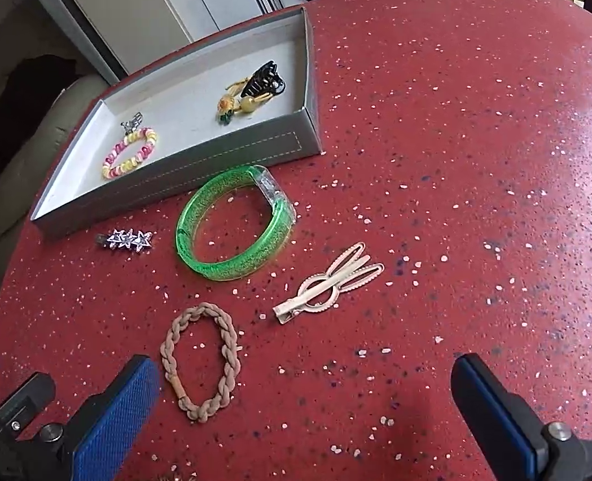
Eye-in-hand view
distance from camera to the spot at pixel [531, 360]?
11.2 cm
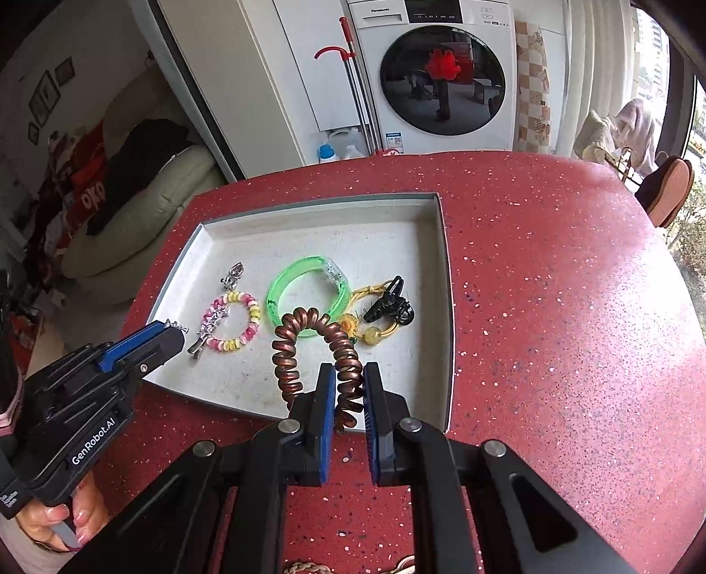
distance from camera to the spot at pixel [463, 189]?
29.3 cm
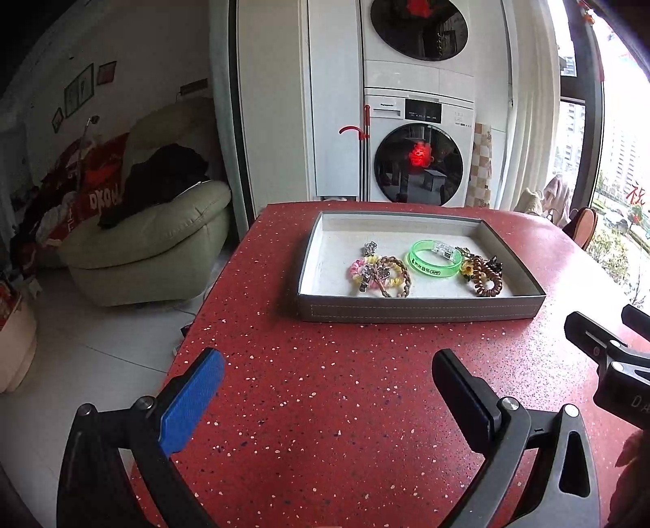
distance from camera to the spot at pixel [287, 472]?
13.5 cm
